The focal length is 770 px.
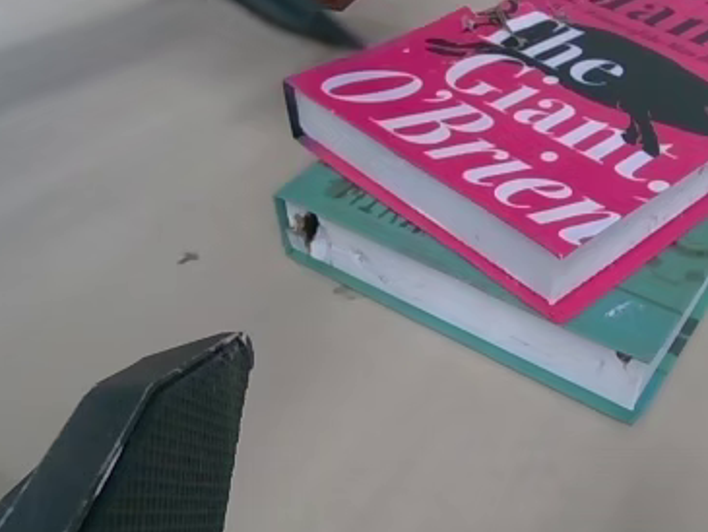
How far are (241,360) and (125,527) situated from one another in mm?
36

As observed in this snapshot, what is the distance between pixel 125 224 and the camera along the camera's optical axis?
13.91 inches

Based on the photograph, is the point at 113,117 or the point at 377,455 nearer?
the point at 377,455

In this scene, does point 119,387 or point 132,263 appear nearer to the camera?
point 119,387

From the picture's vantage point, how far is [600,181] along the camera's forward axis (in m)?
0.258

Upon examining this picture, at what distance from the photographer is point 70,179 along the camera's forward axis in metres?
0.382

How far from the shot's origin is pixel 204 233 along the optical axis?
343 mm

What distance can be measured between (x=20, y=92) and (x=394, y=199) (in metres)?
0.263

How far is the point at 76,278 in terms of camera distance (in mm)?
330

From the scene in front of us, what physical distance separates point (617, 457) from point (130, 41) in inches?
15.07

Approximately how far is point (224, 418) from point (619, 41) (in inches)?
11.69

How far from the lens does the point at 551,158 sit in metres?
0.270

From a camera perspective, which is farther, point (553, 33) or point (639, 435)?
point (553, 33)

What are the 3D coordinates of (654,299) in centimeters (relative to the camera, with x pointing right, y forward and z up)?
(10.1, 24.6, -1.1)

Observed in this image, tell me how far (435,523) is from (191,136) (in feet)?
0.804

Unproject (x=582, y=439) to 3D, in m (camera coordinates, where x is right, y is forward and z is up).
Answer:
(0.076, 0.246, -0.058)

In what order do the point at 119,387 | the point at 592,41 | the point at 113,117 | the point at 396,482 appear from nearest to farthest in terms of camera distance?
the point at 119,387, the point at 396,482, the point at 592,41, the point at 113,117

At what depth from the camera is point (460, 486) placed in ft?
0.784

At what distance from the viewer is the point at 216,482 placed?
9.0 cm

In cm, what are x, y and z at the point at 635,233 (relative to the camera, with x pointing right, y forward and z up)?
(9.7, 25.5, 1.1)

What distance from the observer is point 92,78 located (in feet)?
1.484

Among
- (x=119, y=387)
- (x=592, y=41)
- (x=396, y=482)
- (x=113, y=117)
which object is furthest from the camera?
(x=113, y=117)

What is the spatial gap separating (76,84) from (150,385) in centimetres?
40.9
